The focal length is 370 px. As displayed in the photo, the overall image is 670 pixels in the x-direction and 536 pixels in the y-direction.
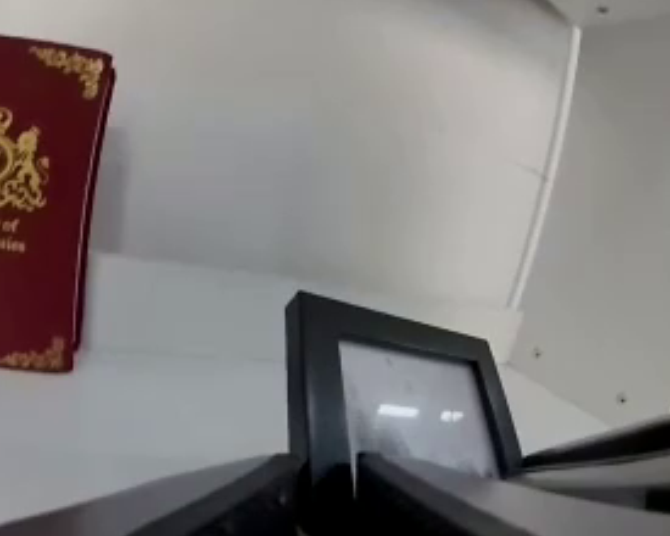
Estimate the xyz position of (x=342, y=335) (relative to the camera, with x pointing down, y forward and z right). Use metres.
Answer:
(0.024, 0.128, 0.003)

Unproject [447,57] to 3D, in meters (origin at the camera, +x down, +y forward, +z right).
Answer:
(-0.251, 0.398, 0.135)

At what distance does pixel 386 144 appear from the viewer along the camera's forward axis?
1.296ft

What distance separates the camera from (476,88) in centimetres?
42.0

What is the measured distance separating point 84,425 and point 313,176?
29.8 centimetres

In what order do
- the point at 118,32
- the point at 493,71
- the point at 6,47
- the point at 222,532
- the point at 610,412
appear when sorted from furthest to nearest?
1. the point at 493,71
2. the point at 610,412
3. the point at 118,32
4. the point at 6,47
5. the point at 222,532

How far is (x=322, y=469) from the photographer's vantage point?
105mm

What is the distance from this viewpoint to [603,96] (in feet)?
1.323

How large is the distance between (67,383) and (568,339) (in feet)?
1.713

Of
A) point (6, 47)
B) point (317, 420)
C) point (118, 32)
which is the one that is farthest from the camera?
point (118, 32)

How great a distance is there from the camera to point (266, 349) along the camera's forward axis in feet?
1.097

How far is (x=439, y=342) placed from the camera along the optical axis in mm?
146

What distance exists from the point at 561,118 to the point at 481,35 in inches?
6.66

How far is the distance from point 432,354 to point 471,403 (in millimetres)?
29

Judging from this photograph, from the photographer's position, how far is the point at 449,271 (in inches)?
18.14

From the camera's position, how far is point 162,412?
0.218 metres

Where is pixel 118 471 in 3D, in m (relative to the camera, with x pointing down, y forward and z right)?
(0.107, 0.159, -0.113)

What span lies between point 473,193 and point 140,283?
392 millimetres

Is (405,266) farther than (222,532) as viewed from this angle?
Yes

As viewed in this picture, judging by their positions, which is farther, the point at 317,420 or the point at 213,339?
the point at 213,339

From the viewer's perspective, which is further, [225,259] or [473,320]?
[473,320]

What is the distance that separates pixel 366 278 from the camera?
16.51 inches

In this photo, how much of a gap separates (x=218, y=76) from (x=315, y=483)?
1.142 feet
